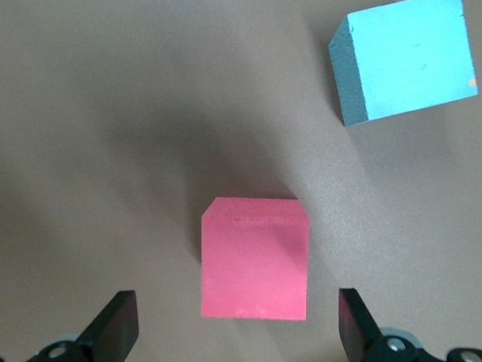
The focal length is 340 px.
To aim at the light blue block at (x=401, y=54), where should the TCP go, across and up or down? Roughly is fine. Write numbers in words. right: eighty-seven millimetres, then up: one hundred eighteen millimetres
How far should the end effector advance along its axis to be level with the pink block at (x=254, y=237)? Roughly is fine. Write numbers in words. twenty-six millimetres
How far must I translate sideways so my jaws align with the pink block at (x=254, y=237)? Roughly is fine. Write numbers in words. right: seven millimetres
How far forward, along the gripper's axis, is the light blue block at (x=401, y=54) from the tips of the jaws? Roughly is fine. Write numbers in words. thirty-two millimetres
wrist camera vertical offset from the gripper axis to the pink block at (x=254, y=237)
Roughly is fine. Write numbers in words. up: nineteen millimetres
